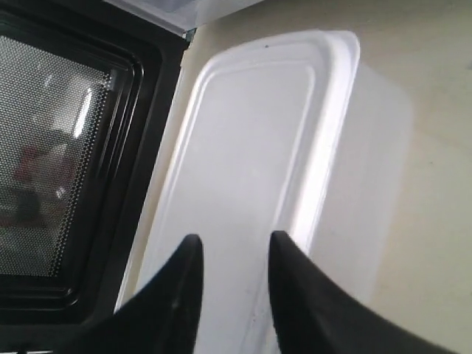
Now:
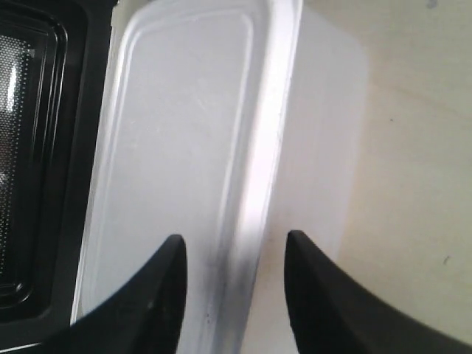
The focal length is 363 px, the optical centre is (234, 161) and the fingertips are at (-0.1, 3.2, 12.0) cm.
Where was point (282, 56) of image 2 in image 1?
[339, 100]
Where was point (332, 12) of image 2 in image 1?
[384, 68]
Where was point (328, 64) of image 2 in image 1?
[378, 111]
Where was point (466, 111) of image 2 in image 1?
out of view
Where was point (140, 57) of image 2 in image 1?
[210, 95]
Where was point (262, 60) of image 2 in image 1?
[321, 103]
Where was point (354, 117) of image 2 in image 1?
[397, 158]
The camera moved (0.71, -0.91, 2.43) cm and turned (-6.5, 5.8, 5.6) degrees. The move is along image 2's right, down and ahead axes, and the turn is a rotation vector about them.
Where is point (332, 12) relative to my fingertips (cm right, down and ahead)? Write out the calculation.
Same point in image 1: (384, 68)
Lens distortion: small
Corrected for the turn = (384, 68) rotated by (6.5, -5.8, -5.6) degrees = (336, 14)
Parallax in x = 336 - 332 = 4 px, too small to triangulate
Estimated depth ≈ 17.7 cm
Right of the camera = (x - centre x) * depth / focal length = (332 - 234) * 17.7 / 363 = 4.8 cm
Down from the camera = (y - centre y) * depth / focal length = (12 - 161) * 17.7 / 363 = -7.3 cm
From the fingertips = (right, down, depth) - fingertips = (4.8, -7.3, 17.7) - (-0.1, 3.2, 12.0) = (4.9, -10.5, 5.7) cm
Would closing now pinch that exact spot? no
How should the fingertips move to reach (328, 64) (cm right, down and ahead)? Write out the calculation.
Same point in image 1: (378, 111)
Lens distortion: small
Corrected for the turn = (378, 111) rotated by (6.5, -5.8, -5.6) degrees = (332, 59)
Parallax in y = 59 - 64 = -5 px, too small to triangulate
Estimated depth ≈ 17.5 cm
Right of the camera = (x - centre x) * depth / focal length = (328 - 234) * 17.5 / 363 = 4.5 cm
Down from the camera = (y - centre y) * depth / focal length = (64 - 161) * 17.5 / 363 = -4.7 cm
From the fingertips = (right, down, depth) - fingertips = (4.5, -4.7, 17.5) - (-0.1, 3.2, 12.0) = (4.6, -7.9, 5.5) cm
Would closing now pinch that exact spot? no
